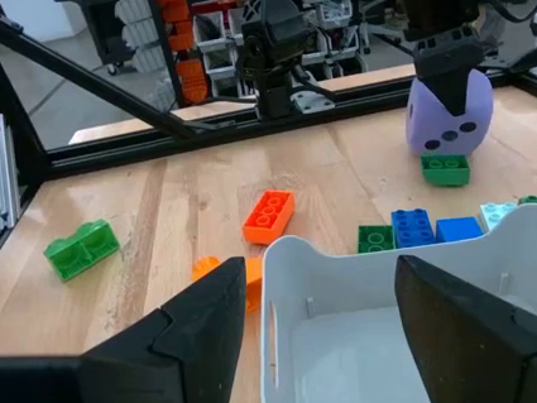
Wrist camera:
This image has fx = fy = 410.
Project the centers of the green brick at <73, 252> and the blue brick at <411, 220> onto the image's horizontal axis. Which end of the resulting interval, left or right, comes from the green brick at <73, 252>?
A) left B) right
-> A
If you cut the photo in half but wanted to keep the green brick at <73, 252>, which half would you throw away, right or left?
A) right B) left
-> A
